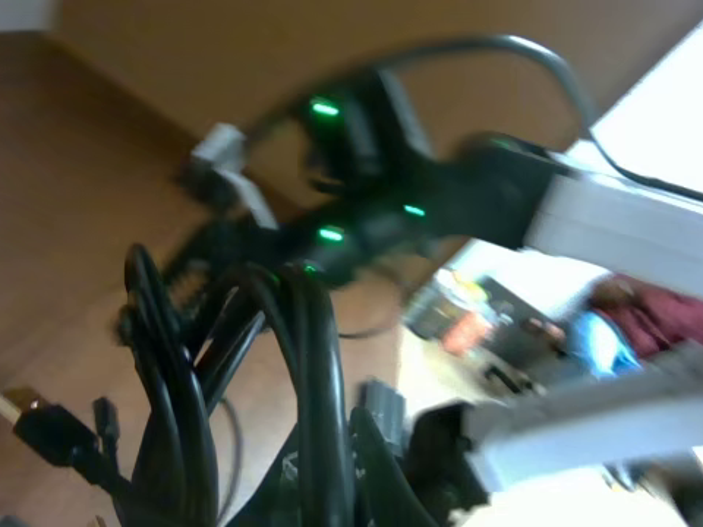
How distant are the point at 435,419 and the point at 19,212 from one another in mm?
487

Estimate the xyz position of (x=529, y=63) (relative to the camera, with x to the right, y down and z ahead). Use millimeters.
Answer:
(274, -308, 732)

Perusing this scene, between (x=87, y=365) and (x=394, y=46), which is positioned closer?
(x=87, y=365)

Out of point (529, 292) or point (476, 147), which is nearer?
point (476, 147)

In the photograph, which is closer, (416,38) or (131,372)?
(131,372)

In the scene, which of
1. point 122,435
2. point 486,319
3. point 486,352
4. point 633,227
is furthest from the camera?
point 486,352

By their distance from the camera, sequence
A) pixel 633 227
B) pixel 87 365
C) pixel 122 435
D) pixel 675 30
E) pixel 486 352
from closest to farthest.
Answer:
pixel 633 227
pixel 122 435
pixel 87 365
pixel 675 30
pixel 486 352

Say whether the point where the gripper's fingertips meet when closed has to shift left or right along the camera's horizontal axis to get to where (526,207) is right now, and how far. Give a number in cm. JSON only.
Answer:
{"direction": "right", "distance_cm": 10.7}

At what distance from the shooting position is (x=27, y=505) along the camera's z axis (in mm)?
331

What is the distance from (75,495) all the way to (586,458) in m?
0.390

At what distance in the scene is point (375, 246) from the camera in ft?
1.037

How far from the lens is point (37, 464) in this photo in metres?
0.352

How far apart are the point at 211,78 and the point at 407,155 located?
0.649m

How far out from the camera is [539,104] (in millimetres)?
754

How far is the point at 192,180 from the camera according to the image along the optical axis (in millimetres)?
318

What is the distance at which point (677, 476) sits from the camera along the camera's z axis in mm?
2419

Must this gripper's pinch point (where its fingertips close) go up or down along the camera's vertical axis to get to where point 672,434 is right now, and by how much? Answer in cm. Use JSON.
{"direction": "down", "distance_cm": 8.7}

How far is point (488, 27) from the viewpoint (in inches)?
28.36

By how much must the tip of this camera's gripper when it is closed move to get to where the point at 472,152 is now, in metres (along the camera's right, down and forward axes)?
(0.075, -0.100, 0.192)

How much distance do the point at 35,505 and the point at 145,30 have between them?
2.479 feet

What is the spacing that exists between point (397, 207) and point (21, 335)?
0.354 meters

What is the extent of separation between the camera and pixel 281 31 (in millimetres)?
777

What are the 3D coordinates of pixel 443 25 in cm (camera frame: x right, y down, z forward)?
(14.1, -36.7, 73.2)

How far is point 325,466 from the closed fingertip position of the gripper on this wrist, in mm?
28

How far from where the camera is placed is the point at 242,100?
2.754 ft

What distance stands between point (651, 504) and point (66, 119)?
2.978m

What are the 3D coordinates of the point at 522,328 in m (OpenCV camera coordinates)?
(0.967, 0.370, 2.708)
